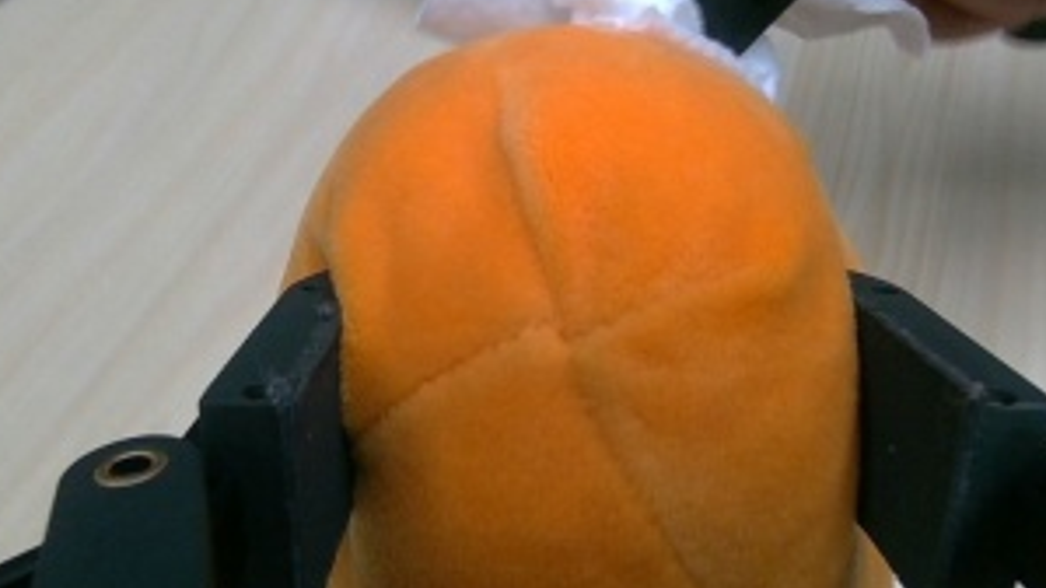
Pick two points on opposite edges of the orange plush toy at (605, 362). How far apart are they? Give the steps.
Real size ≈ 5.7 cm
Edge pixels: (343, 386), (852, 341)
Size in the image = √((852 − 343)² + (386 − 341)²) = 511 px
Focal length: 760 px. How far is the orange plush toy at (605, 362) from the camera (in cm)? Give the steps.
Distance from the camera = focal length × real size ÷ size in the image = 760 × 5.7 ÷ 511 = 8.5 cm
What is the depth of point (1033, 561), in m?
0.069
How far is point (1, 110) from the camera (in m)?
0.328
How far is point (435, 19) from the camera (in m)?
0.136
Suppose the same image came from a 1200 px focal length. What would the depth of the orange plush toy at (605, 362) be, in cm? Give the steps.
Distance from the camera = focal length × real size ÷ size in the image = 1200 × 5.7 ÷ 511 = 13.4 cm
